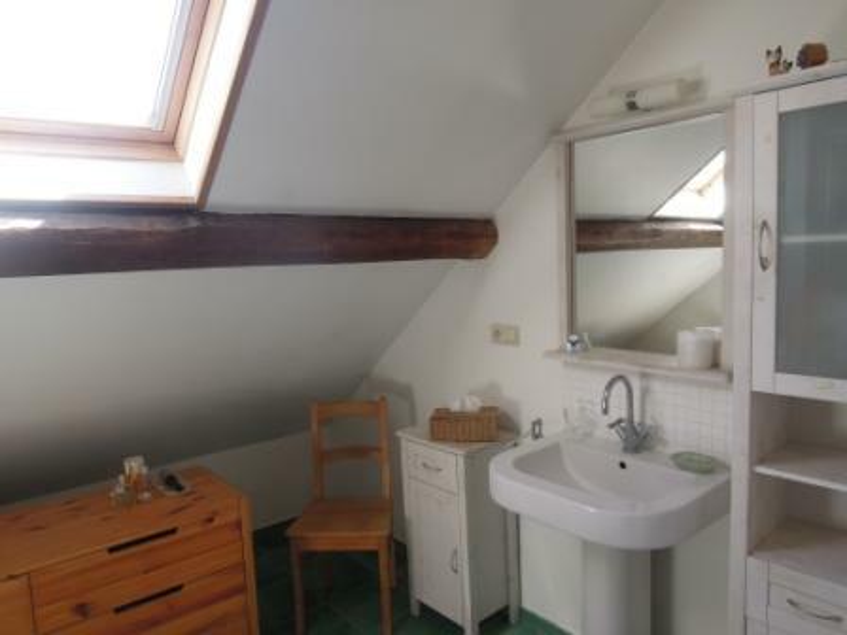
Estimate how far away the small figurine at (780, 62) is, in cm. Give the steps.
Opposite edges: (776, 46), (783, 74)
True size ≈ 6.6 cm
Size in pixels = √((783 - 776)² + (74 - 46)²) = 29 px
Focal length ≈ 590 px
Distance from the camera = focal length × true size / size in pixels = 590 × 6.6 / 29 = 134.3 cm
